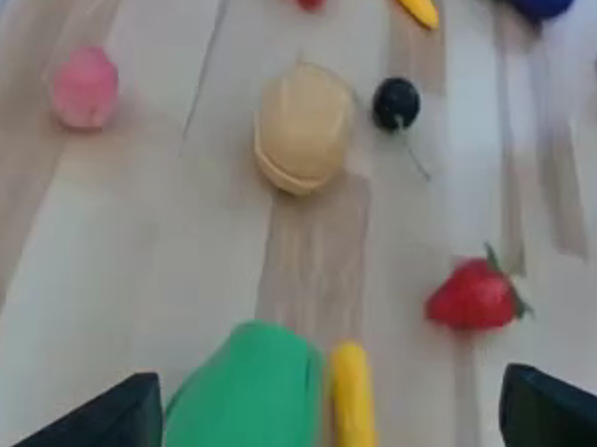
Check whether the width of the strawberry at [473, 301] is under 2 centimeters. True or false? False
